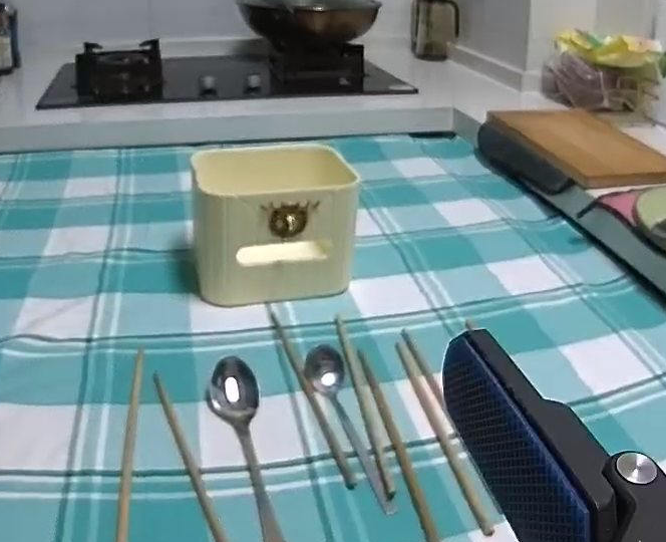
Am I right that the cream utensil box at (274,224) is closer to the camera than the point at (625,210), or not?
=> Yes.
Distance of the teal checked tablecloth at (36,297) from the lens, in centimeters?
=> Approximately 59.9 cm.
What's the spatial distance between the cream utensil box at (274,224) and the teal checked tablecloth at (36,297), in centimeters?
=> Approximately 26.3 cm.
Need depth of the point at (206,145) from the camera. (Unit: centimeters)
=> Approximately 103.8 cm.
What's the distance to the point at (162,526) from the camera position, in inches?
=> Approximately 15.1 in.
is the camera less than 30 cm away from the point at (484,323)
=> No.
